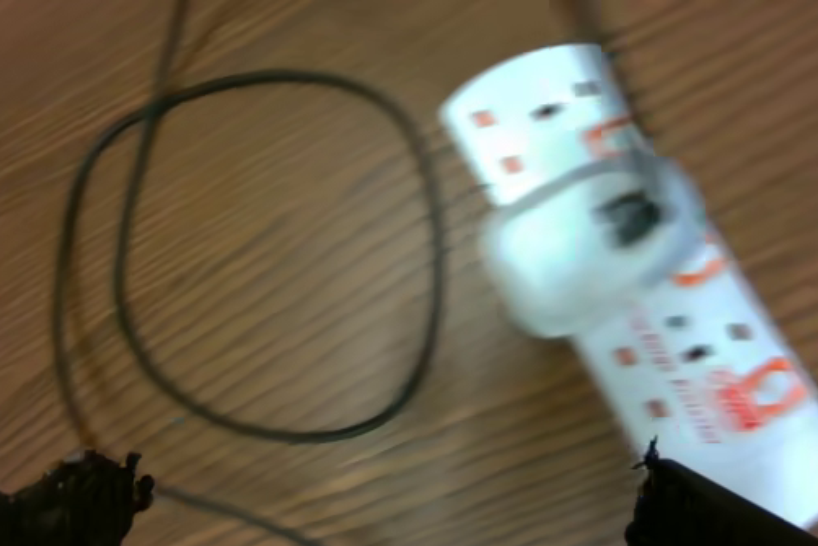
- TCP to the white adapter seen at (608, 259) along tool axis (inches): 3
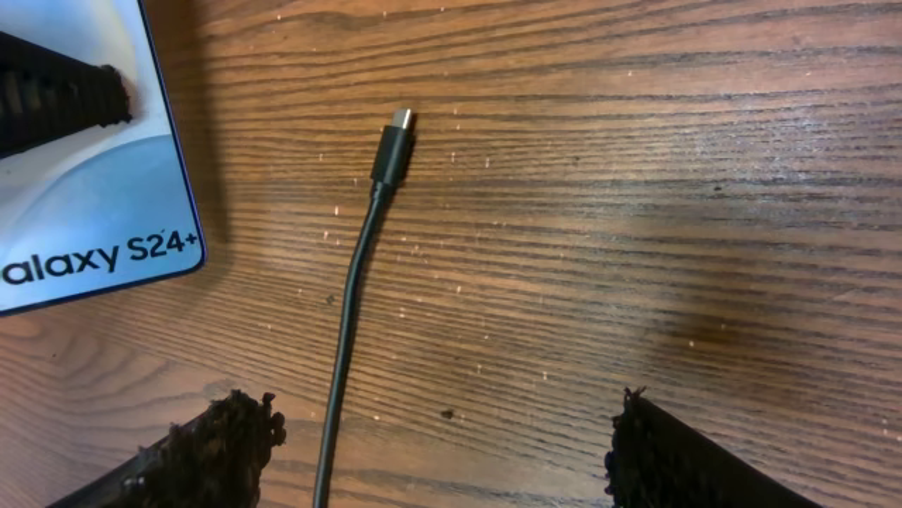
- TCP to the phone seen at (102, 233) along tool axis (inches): 3
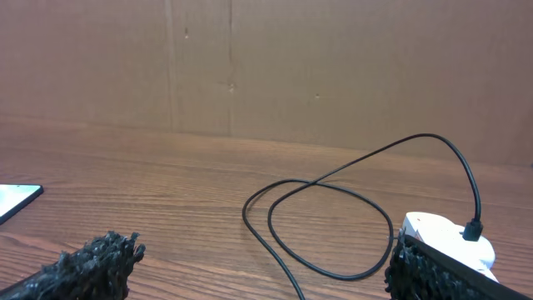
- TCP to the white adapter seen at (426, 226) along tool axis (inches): 7
